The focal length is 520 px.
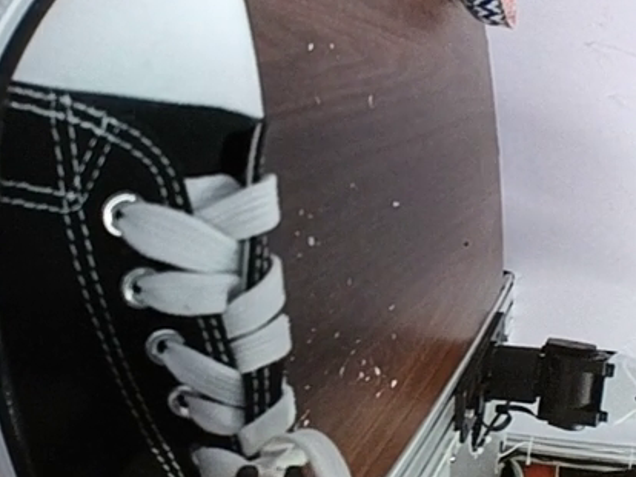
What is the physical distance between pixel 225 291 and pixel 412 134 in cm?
26.5

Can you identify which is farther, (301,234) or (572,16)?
(572,16)

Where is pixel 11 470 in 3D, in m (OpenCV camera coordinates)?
(-0.064, 0.050, 0.089)

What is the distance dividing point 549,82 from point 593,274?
26.8cm

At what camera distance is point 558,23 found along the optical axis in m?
0.592

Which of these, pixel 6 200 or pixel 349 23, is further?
pixel 349 23

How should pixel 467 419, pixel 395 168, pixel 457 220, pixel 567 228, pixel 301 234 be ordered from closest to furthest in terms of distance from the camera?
1. pixel 301 234
2. pixel 395 168
3. pixel 457 220
4. pixel 467 419
5. pixel 567 228

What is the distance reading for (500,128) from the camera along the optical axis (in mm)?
663

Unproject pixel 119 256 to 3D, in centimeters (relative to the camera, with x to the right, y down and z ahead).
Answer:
(-4.1, 0.4, 10.2)

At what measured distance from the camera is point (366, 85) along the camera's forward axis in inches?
11.19

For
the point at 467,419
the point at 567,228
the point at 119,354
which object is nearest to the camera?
the point at 119,354

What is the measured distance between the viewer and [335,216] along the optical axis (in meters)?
0.256

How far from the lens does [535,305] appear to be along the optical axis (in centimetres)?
70.9

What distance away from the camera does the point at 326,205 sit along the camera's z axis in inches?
9.76

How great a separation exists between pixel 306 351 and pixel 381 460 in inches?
5.50

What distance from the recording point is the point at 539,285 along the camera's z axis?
0.698m

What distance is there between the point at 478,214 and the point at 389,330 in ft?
0.820

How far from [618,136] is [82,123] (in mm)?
682

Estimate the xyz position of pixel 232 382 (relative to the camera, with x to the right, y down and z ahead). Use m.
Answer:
(-0.019, 0.033, 0.115)

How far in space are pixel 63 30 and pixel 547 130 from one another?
0.663 m

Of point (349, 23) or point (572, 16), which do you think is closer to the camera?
point (349, 23)

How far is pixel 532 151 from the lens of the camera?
2.140 feet

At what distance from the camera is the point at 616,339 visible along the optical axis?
66.3 centimetres
